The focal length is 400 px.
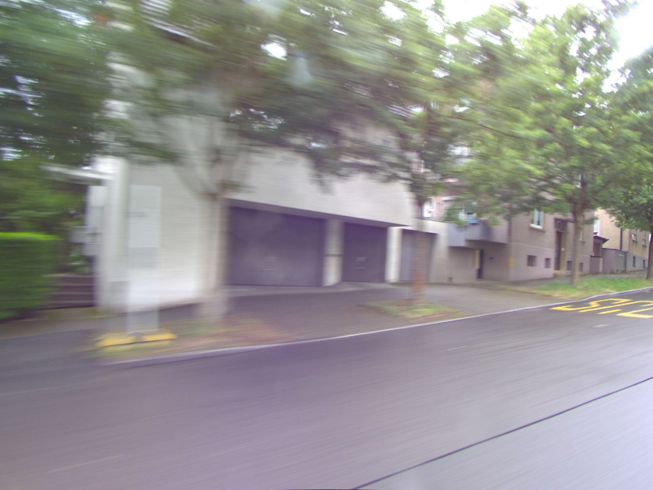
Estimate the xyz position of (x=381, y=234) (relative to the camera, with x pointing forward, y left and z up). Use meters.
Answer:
(16.49, -2.28, 0.42)

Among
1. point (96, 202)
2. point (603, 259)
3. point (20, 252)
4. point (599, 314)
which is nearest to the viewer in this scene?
point (20, 252)

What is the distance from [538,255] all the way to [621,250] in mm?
14043

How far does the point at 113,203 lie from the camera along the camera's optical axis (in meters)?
9.77

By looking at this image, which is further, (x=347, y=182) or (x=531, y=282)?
(x=531, y=282)

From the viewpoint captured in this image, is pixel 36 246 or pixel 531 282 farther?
pixel 531 282

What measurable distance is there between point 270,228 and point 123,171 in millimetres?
5092

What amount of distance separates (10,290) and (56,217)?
7.53 m

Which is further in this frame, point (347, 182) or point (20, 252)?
point (347, 182)

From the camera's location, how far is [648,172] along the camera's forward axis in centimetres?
1688

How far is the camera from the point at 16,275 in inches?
331

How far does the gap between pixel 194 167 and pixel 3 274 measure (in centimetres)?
468

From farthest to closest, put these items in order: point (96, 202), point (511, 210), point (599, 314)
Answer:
point (511, 210) → point (96, 202) → point (599, 314)

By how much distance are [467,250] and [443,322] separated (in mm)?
11736

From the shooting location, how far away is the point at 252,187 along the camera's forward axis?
11.6m

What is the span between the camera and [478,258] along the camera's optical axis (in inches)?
733

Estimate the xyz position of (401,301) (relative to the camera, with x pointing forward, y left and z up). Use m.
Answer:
(10.54, -1.98, -1.45)

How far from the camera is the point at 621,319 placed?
8735 mm

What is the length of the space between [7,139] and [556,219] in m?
24.9

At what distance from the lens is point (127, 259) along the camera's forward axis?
387 inches

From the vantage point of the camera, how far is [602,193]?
53.5 ft

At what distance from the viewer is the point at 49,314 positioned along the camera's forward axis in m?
9.01

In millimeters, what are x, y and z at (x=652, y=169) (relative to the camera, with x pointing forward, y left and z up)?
(16175, -13239, 2958)
